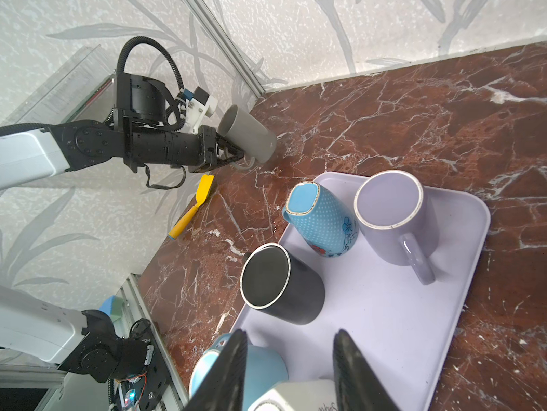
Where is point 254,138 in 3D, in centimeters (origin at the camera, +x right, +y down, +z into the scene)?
(-4.0, -13.5, 50.2)

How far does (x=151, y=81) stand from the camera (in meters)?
0.37

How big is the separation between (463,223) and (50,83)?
83.9cm

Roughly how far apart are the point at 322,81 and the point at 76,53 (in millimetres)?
606

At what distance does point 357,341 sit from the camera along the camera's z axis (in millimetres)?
279

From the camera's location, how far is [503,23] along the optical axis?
0.36m

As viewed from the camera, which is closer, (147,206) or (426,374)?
(426,374)

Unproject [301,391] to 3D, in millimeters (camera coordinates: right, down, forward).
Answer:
(26, 160, 211)

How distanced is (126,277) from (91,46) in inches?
23.34

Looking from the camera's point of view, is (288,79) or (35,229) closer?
(35,229)

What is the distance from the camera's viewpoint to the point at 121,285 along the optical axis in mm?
740

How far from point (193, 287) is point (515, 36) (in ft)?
2.44

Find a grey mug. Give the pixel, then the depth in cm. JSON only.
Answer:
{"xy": [247, 137], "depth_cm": 49.3}

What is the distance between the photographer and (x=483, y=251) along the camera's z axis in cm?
24.7

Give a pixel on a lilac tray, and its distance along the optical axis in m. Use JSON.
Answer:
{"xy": [392, 320], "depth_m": 0.266}

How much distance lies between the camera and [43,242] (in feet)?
2.02

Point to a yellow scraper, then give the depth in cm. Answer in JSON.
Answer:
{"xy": [194, 210], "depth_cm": 68.1}

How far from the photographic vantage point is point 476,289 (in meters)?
0.23

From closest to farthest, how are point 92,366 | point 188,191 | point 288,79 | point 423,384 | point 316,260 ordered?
point 423,384
point 316,260
point 92,366
point 288,79
point 188,191

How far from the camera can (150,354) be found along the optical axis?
0.48 metres
